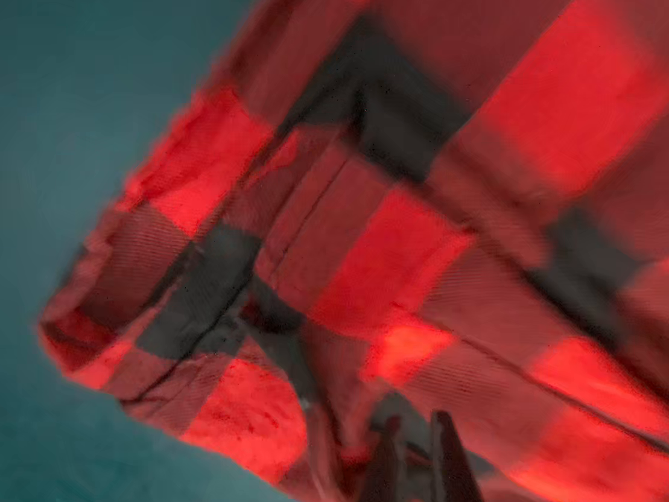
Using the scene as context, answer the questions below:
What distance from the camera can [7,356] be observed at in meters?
0.16

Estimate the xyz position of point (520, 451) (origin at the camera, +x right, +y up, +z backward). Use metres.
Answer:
(0.062, -0.062, -0.130)

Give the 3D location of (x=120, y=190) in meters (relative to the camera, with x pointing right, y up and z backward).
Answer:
(-0.061, 0.018, -0.135)

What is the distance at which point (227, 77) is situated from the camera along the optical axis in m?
0.12

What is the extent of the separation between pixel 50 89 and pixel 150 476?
0.417 feet

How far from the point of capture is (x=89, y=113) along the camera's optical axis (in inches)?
5.09

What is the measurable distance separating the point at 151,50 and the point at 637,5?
0.13m

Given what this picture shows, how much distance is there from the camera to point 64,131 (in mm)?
132

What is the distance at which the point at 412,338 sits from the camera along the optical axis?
12.7 cm

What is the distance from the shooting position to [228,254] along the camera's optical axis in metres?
0.13

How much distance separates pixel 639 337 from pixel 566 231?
4.4 centimetres

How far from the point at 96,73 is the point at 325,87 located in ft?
0.21

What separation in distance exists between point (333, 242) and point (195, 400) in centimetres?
7.0

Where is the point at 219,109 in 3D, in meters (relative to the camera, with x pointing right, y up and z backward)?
(-0.031, 0.038, -0.120)

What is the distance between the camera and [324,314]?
0.13 m

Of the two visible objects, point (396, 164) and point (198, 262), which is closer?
point (396, 164)

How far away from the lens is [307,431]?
0.14 m

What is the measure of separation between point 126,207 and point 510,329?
12.0 centimetres

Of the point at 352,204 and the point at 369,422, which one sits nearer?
the point at 352,204

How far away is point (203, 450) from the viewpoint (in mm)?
165

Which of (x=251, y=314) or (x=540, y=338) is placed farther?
(x=251, y=314)
